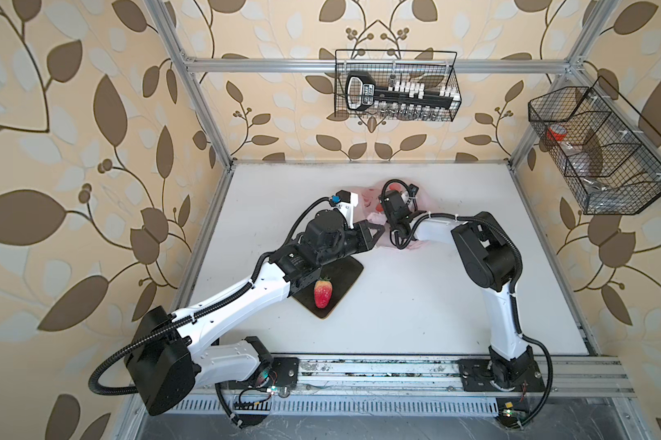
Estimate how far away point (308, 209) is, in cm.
74.6
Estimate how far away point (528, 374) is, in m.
0.75
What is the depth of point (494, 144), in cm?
118.9
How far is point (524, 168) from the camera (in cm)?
121.0
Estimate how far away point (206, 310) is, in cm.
44.3
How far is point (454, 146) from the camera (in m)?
1.21
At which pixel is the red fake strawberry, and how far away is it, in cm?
(323, 287), 84.9 cm
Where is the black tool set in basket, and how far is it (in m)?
(362, 93), 0.860 m
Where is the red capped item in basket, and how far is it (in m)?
(558, 132), 0.899 m
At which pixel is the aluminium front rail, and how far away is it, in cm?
(582, 375), 76.1 cm
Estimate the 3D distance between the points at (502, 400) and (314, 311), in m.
0.51
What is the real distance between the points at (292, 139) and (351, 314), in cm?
68.7
